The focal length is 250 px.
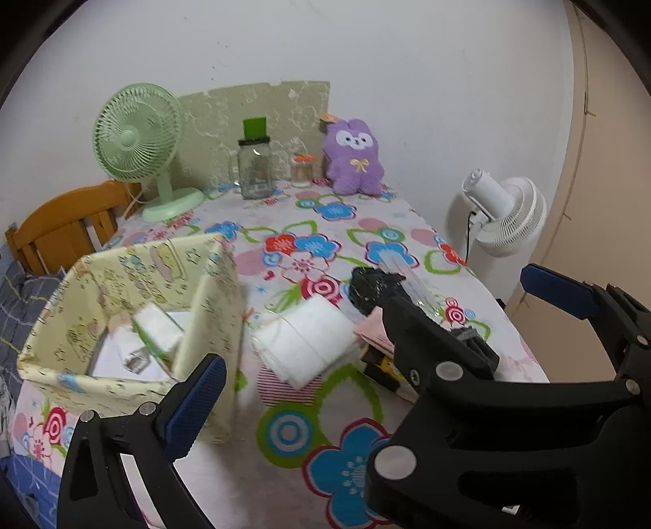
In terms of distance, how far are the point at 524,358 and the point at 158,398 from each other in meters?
0.339

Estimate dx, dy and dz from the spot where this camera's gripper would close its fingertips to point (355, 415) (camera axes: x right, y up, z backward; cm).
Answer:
(2.3, -7.2, -5.4)

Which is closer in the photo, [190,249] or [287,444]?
[287,444]

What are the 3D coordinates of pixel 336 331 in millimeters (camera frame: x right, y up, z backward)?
(7, -43, -223)

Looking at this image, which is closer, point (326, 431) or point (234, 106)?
point (326, 431)

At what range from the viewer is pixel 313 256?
35.4 centimetres

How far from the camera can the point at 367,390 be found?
0.203m

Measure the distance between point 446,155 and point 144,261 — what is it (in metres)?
0.826

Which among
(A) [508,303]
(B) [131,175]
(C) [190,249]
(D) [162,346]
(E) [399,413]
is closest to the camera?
(D) [162,346]

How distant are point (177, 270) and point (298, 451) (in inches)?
7.76

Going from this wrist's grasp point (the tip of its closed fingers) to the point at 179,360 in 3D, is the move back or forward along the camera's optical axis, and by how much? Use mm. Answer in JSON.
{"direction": "back", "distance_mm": 22}

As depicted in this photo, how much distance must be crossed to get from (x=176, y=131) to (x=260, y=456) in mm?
531

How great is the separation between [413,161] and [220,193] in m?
0.567

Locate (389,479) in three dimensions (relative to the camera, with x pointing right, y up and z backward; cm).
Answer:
(1.1, -3.6, -3.5)

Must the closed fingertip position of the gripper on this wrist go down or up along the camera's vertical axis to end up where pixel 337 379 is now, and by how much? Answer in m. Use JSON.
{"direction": "down", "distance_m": 0.049}

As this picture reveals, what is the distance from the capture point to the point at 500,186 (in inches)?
22.40

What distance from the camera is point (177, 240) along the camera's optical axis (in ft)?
0.663

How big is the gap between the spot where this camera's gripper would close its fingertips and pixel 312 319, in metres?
0.102

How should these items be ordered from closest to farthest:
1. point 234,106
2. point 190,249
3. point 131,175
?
point 190,249 → point 131,175 → point 234,106

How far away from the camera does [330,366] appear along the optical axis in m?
0.222

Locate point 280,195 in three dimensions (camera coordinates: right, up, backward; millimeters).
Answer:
(-110, 208, -549)

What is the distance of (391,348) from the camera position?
199mm

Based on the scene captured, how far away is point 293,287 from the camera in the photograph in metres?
0.303

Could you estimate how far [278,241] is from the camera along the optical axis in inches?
15.26

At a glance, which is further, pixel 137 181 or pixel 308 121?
pixel 308 121

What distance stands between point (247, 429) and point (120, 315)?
20.2cm

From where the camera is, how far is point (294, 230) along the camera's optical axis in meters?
0.415
